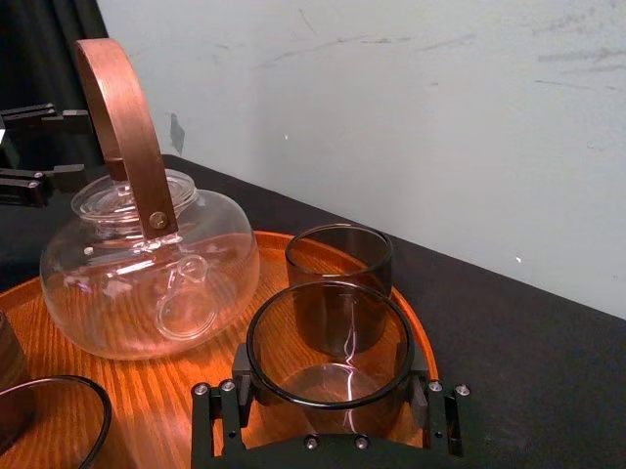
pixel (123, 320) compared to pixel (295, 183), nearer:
Pixel (123, 320)
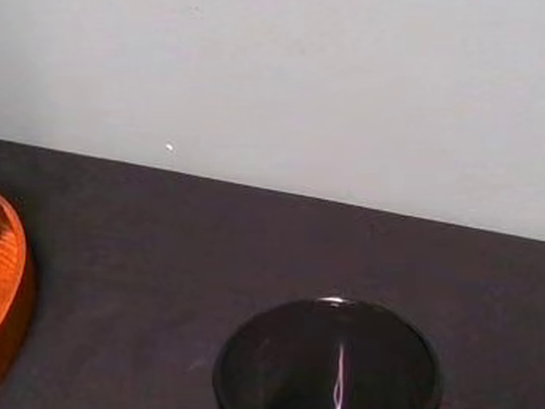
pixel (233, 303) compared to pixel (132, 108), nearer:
Pixel (233, 303)
